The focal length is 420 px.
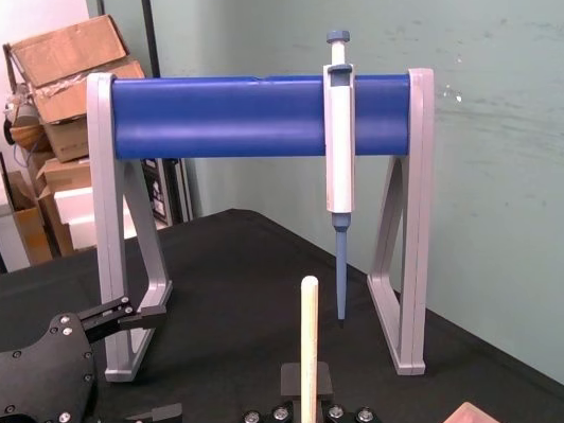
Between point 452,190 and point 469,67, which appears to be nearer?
point 469,67

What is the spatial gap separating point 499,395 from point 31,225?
2.038 meters

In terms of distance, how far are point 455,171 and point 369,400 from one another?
1.564 ft

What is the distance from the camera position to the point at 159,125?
36.3 cm

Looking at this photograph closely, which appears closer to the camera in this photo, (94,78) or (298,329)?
(94,78)

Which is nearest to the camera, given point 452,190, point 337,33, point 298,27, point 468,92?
point 337,33

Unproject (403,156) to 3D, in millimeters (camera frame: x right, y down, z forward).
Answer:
(110, -50, 380)

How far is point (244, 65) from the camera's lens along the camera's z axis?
1.151 m

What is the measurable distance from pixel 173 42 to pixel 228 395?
136.3cm

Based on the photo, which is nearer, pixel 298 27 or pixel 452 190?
pixel 452 190

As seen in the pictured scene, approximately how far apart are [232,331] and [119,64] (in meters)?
1.404

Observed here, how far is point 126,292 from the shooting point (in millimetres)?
383

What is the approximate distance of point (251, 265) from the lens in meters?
0.594

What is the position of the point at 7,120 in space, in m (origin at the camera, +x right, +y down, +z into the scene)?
(-1.298, -0.432, 1.965)

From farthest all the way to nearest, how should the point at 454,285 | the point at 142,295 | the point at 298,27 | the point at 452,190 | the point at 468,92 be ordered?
the point at 298,27 → the point at 454,285 → the point at 452,190 → the point at 468,92 → the point at 142,295

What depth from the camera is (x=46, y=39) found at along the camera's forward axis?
1.438 meters

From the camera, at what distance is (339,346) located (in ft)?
1.443

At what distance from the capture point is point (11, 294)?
53.0cm

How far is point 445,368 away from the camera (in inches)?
16.00

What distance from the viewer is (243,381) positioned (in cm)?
39.6

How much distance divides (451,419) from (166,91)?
0.338 metres

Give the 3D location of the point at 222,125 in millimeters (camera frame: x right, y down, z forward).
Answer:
(-52, -74, 363)

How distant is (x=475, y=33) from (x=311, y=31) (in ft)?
1.244
